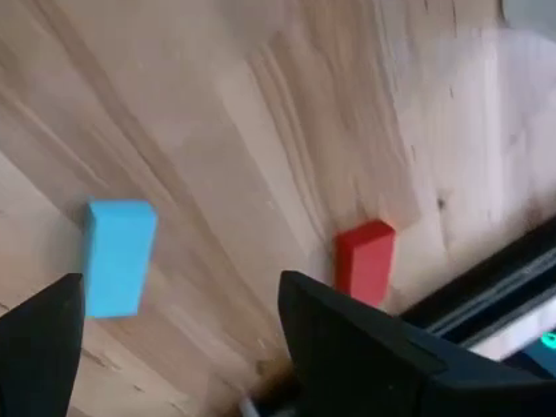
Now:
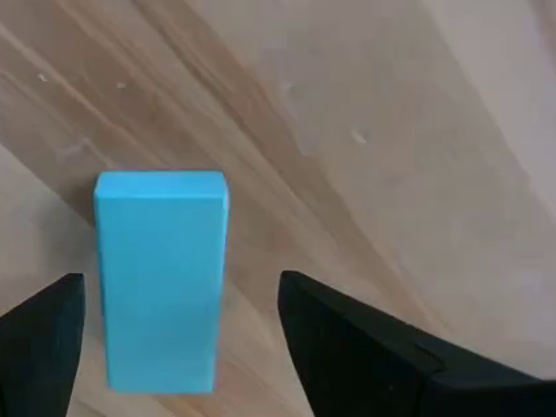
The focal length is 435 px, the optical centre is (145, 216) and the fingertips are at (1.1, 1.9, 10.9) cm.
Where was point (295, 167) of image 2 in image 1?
[184, 200]
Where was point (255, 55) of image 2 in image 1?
[170, 149]
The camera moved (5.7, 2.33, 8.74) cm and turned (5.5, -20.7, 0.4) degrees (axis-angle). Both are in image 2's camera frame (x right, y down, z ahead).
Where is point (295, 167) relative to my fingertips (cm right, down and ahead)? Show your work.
Match in image 1: (184, 200)
Lens distortion: small
With the camera's turn undone = (184, 200) rotated by (-5.5, 20.7, -0.4) degrees = (356, 242)
Shift in y = 242 - 167 = 75 px
Pixels from centre = 242 - 216 = 26 px
Depth = (focal length * move down - pixels from centre * move ahead) / shift = (435 * 2.33 - 26 * 8.74) / 75 = (1013.55 - 227.24) / 75 = 786.31 / 75 = 10.5 cm
Right of the camera = (x - centre x) * depth / focal length = (295 - 145) * 10.5 / 435 = 3.6 cm
Down from the camera = (y - centre y) * depth / focal length = (167 - 216) * 10.5 / 435 = -1.2 cm
Offset = (right, down, depth) - fingertips = (3.6, -1.2, 10.5) - (1.1, 1.9, 10.9) = (2.5, -3.1, -0.4) cm
Between the fingers? no
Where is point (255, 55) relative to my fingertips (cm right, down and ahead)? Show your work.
Match in image 1: (170, 149)
Lens distortion: small
With the camera's turn undone = (170, 149) rotated by (-5.5, 20.7, -0.4) degrees = (337, 187)
Shift in y = 187 - 55 = 132 px
Pixels from centre = 187 - 216 = -29 px
Depth = (focal length * move down - pixels from centre * move ahead) / shift = (435 * 2.33 - (-29) * 8.74) / 132 = (1013.55 - (-253.46)) / 132 = 1267.01 / 132 = 9.6 cm
Right of the camera = (x - centre x) * depth / focal length = (255 - 145) * 9.6 / 435 = 2.4 cm
Down from the camera = (y - centre y) * depth / focal length = (55 - 216) * 9.6 / 435 = -3.6 cm
Offset = (right, down, depth) - fingertips = (2.4, -3.6, 9.6) - (1.1, 1.9, 10.9) = (1.3, -5.5, -1.3) cm
Between the fingers? no
